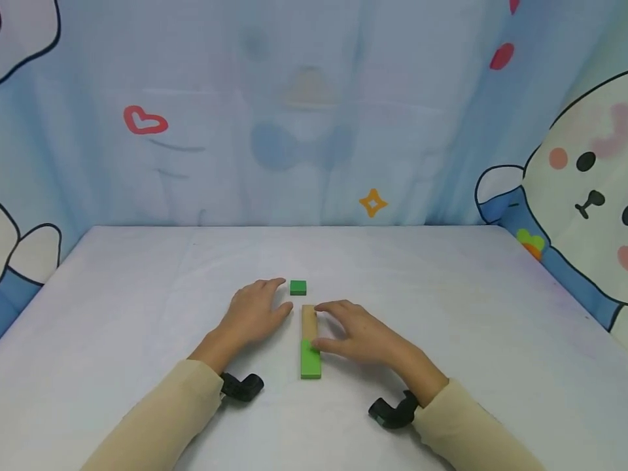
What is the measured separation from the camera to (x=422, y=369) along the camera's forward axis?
395 millimetres

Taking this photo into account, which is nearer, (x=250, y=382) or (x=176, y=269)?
(x=250, y=382)

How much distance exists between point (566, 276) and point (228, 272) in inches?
27.01

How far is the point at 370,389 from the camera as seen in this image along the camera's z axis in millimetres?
453

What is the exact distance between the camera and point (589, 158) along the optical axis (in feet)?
2.003

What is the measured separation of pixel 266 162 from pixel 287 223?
182 mm

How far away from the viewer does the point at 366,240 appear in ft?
2.454

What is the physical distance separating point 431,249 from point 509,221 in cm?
26.9

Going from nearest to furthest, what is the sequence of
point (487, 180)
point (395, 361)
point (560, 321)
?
point (395, 361) < point (560, 321) < point (487, 180)

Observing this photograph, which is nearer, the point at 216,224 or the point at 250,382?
the point at 250,382

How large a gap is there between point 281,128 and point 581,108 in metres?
0.603

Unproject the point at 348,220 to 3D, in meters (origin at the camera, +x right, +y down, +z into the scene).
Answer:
(0.085, -0.041, 0.788)

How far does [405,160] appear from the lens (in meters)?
0.686

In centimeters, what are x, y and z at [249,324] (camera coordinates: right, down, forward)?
(-9.3, 14.2, 46.3)

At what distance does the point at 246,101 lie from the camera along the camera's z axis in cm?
56.8

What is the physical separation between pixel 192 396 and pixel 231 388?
56mm

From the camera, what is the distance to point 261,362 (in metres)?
0.486

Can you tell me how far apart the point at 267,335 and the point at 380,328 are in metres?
0.168

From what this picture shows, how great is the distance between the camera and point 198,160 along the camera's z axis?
2.120 feet

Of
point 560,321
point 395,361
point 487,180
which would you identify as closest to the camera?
point 395,361

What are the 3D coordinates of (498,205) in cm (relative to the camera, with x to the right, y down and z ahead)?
(47.0, -8.6, 80.4)

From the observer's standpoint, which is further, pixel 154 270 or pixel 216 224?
pixel 216 224

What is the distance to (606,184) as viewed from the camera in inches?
22.71
